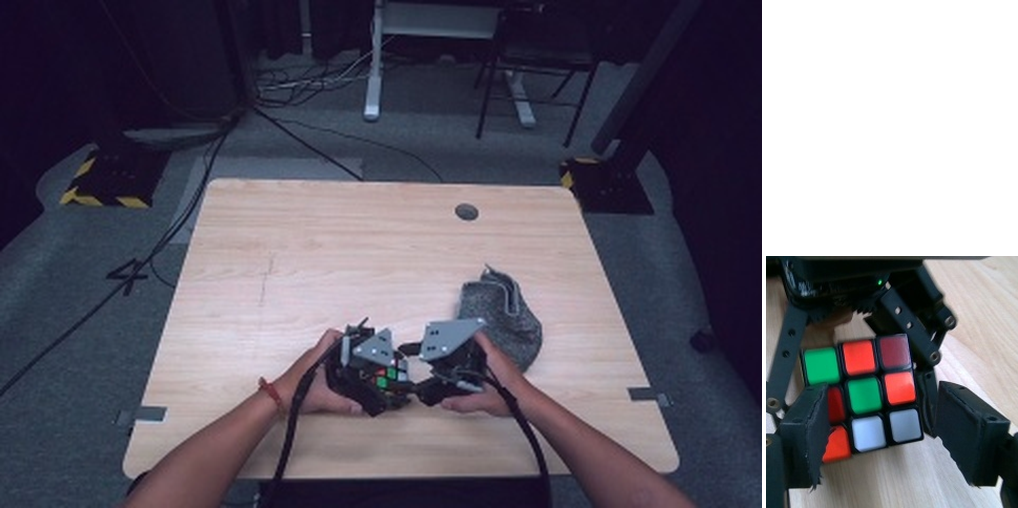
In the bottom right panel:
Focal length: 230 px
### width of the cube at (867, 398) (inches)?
Best guess: 0.5 inches.

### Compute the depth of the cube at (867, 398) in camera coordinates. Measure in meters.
I'd estimate 0.093 meters.

